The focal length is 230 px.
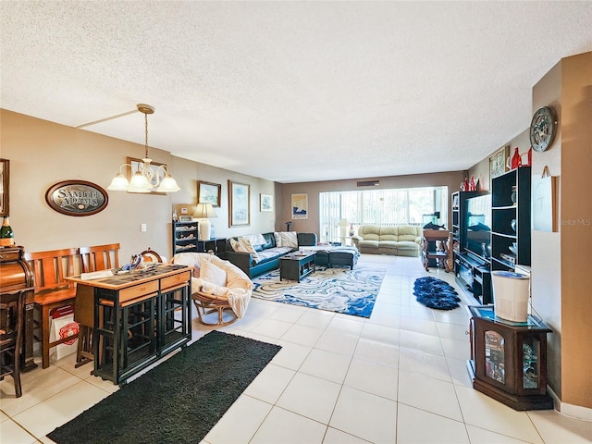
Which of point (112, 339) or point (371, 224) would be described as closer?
point (112, 339)

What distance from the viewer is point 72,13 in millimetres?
1303

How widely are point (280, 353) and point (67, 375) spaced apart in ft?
6.24

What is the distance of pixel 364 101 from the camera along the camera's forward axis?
7.82ft

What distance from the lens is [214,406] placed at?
5.66 ft

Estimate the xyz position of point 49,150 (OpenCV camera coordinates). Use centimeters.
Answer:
(-289, -84, 275)

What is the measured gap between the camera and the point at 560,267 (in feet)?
5.50

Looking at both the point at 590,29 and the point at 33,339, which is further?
the point at 33,339

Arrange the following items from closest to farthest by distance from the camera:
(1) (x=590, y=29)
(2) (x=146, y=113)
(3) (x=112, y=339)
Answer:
1. (1) (x=590, y=29)
2. (3) (x=112, y=339)
3. (2) (x=146, y=113)

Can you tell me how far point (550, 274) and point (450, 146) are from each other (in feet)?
9.68

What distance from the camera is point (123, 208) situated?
3467 millimetres

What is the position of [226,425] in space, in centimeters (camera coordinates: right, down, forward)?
(-47, 137, 157)

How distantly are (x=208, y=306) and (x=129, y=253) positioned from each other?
64.0 inches

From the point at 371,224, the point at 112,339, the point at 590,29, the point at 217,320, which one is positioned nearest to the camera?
the point at 590,29

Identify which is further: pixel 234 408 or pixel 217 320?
pixel 217 320

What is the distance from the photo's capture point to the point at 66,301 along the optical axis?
2344 millimetres

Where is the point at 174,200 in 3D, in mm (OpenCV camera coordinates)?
(-2296, -410, 4430)

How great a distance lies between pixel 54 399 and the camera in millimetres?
1810

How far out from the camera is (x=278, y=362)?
2.24 meters

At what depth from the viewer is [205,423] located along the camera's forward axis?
1588mm

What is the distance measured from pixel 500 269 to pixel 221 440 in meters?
3.58

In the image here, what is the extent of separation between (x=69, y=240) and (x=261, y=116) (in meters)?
2.81

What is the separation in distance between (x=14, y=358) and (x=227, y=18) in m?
2.93
